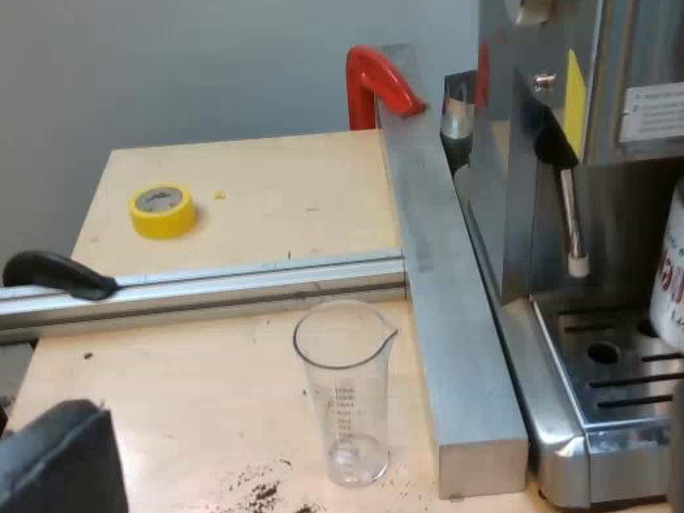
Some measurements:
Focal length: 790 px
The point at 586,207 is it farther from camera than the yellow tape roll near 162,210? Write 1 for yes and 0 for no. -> 0
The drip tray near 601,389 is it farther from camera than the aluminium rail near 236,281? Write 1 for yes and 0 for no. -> 0
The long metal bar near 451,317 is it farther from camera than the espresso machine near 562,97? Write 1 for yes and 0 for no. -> 1
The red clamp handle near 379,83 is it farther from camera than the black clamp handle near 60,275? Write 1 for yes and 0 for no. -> 1
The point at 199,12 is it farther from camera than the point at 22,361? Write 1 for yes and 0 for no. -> 1
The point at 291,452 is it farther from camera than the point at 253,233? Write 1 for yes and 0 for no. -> 0
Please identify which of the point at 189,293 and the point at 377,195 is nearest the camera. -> The point at 189,293.
